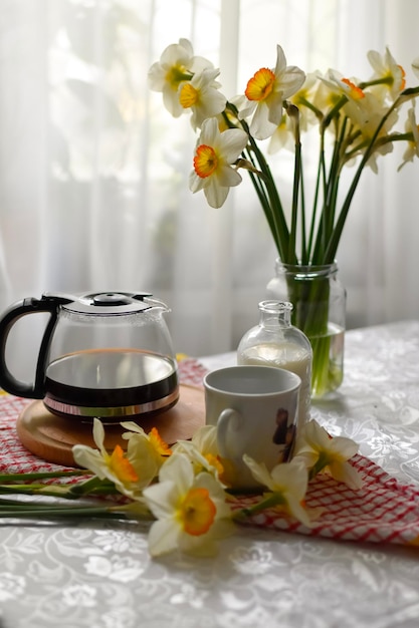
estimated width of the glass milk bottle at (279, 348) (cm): 7.1
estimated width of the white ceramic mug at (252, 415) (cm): 7.7
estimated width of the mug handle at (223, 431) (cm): 1.7
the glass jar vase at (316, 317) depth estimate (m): 1.263
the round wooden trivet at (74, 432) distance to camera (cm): 112.4
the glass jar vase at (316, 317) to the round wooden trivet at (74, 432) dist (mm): 297
